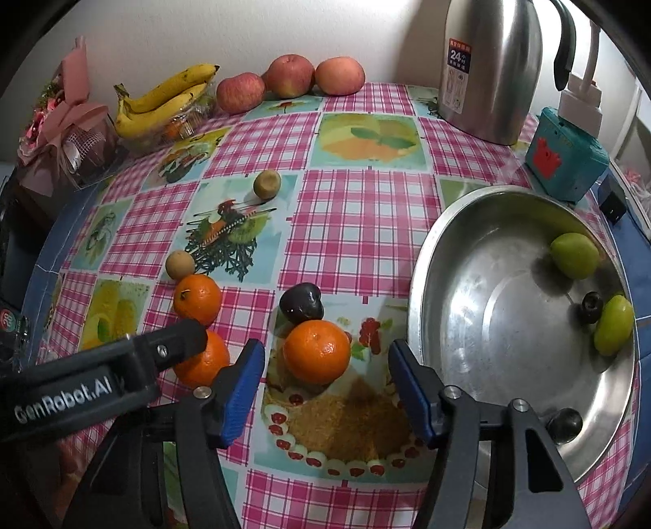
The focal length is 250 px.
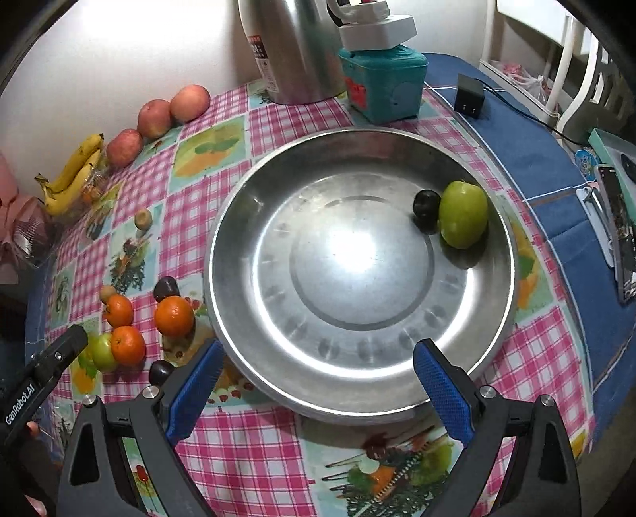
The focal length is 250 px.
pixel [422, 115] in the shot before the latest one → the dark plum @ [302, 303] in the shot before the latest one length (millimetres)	286
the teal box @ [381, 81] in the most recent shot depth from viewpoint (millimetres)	179
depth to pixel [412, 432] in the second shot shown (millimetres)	130
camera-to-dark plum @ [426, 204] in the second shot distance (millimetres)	170
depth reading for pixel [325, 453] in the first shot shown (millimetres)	122
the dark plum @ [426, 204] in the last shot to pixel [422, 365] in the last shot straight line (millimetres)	125
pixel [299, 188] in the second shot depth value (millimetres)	215
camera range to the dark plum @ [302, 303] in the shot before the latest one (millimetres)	145
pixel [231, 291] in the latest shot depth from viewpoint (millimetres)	174
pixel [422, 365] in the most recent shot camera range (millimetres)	99
